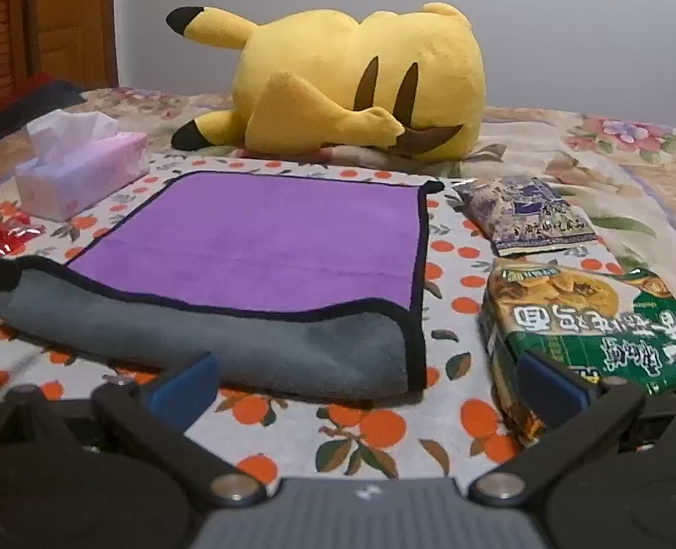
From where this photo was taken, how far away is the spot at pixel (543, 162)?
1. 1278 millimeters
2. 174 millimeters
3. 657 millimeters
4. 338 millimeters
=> 3.
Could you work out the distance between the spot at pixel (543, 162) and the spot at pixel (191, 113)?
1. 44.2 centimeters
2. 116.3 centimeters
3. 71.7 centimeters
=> 3.
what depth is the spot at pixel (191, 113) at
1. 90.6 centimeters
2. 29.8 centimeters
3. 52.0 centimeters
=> 1.
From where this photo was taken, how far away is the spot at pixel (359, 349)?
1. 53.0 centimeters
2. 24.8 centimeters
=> 2.
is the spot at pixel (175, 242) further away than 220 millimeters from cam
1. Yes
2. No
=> 1.
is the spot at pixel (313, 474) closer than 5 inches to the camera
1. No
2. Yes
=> 1.
